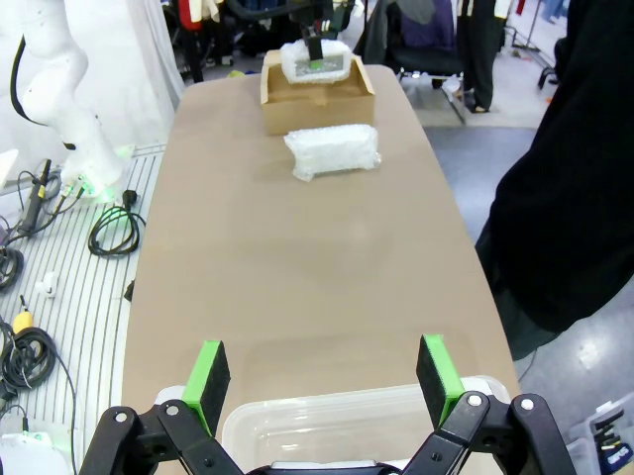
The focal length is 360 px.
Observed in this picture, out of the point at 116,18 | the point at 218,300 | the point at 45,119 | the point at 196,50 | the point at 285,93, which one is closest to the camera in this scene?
the point at 218,300

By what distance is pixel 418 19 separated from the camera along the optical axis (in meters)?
2.005

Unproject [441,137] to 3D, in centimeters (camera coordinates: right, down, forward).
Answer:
(79.5, -69.8, 216.6)

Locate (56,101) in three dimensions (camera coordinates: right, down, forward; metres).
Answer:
(-0.600, -0.332, 0.631)

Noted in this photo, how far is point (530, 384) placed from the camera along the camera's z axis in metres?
1.294

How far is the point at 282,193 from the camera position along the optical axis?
26.71 inches

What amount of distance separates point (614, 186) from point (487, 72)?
2.181 metres

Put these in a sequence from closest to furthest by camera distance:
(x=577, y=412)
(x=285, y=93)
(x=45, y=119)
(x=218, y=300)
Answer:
(x=218, y=300) < (x=45, y=119) < (x=285, y=93) < (x=577, y=412)

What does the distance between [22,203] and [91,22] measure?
3.512 feet

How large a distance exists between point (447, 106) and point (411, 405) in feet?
7.971

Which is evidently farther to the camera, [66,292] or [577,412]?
[577,412]

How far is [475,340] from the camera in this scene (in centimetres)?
50.0

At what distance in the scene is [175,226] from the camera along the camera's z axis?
644 millimetres

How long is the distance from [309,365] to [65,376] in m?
0.545

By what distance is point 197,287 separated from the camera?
0.569 metres

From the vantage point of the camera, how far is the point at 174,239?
625 millimetres

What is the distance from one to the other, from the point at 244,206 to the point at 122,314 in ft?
1.162

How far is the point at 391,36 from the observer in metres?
2.126

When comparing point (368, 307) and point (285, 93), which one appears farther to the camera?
point (285, 93)

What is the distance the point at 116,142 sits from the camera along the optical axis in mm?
1973

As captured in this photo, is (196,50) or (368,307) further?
(196,50)

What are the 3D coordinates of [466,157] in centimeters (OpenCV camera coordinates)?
(91.5, -54.1, 206.1)

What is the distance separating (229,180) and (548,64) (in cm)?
374.9
